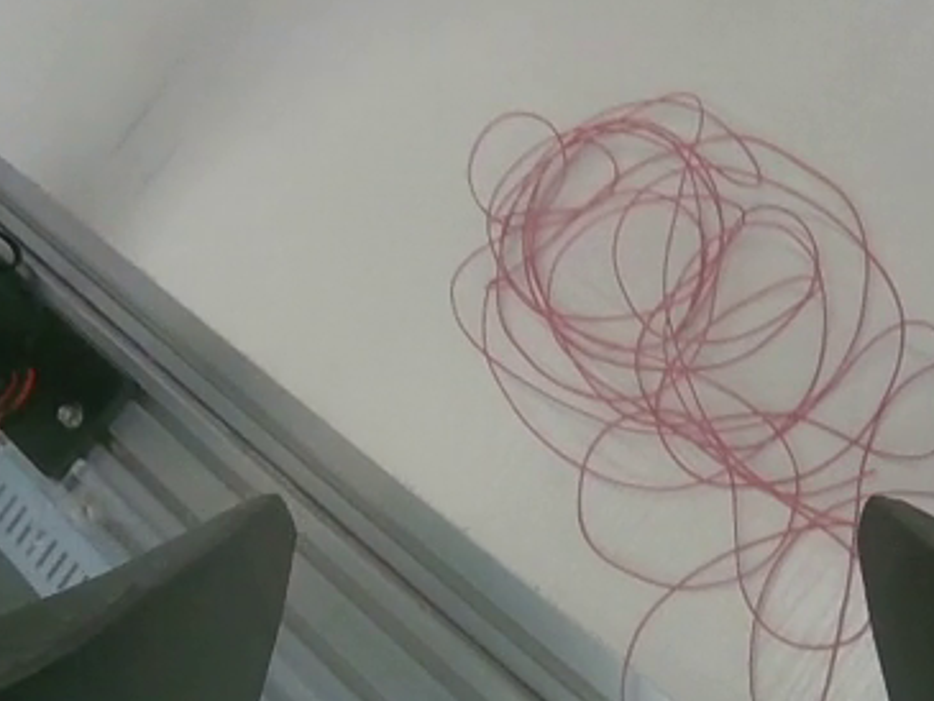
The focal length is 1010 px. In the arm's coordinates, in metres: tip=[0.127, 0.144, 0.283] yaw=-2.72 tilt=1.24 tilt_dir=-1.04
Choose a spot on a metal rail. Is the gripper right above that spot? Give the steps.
Metal rail: at (341, 620)
Going straight down, the gripper lands at: (810, 656)
Error right in the picture ≈ -0.216 m
Error up in the picture ≈ 0.021 m
Picture right, in the arm's axes = (cos(yaw), sin(yaw)) = (cos(-2.72), sin(-2.72)) = (-0.912, -0.409)
Picture up, in the arm's axes = (-sin(yaw), cos(yaw)) = (0.409, -0.912)
Move = error right × picture right + error up × picture up = -0.216 × (-0.912, -0.409) + 0.021 × (0.409, -0.912) = (0.206, 0.069) m
New position = tip + move = (0.127, 0.144) + (0.206, 0.069) = (0.333, 0.213) m
Distance to move = √(0.206² + 0.069²) = 0.217 m
Lined up (within 0.02 m)? 0.217 ≥ 0.02, so no
